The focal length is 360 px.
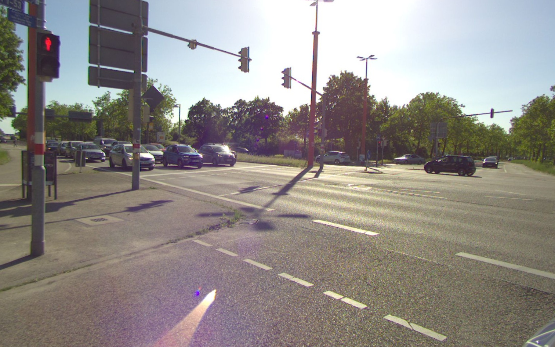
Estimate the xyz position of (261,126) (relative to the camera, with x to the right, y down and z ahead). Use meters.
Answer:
(-3.36, -9.68, 76.92)

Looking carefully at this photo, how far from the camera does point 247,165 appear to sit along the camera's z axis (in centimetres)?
2672

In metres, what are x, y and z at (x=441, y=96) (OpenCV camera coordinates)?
(31.87, -14.64, 73.99)

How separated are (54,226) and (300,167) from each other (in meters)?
20.9

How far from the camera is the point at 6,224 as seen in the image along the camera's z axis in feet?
20.5

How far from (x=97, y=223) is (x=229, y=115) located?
72.7 m

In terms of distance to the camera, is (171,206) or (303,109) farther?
(303,109)

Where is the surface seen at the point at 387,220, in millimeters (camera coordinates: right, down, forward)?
(2402, 987, 8348)

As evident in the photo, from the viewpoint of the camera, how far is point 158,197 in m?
10.6

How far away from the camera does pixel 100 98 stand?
237 feet

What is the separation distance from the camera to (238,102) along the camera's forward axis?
77.6 meters

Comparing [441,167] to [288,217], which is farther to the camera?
[441,167]

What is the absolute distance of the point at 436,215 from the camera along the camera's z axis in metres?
9.27

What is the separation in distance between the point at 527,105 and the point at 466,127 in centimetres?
1814

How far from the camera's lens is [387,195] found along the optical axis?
12.8 m

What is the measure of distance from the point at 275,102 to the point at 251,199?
209 ft

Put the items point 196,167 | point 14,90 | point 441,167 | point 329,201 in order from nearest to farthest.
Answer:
point 329,201
point 196,167
point 441,167
point 14,90

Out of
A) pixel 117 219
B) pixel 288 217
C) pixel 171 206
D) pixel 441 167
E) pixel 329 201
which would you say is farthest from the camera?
pixel 441 167

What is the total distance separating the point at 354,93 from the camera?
193 feet

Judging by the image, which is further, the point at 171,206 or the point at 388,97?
the point at 388,97

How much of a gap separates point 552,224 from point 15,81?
35.2 m

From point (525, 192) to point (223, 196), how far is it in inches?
471

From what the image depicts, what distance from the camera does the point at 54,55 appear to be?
4.39 metres
